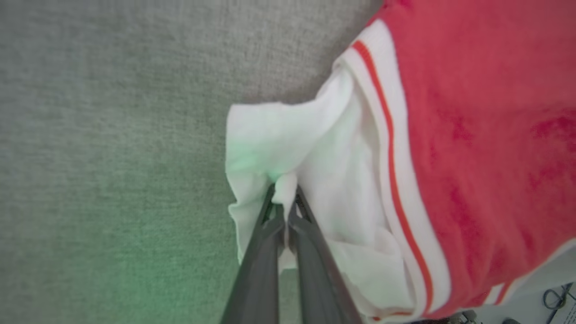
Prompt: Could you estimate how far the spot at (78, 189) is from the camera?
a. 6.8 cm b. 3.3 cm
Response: a.

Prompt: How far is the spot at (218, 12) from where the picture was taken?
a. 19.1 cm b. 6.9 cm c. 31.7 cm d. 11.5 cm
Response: b.

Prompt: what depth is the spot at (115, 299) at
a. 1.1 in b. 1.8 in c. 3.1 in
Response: c.

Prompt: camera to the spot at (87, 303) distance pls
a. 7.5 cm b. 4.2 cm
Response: a.

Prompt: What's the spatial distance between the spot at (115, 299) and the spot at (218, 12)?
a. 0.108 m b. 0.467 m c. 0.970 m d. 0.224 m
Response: a.

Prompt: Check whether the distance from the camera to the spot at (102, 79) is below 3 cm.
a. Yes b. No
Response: b.

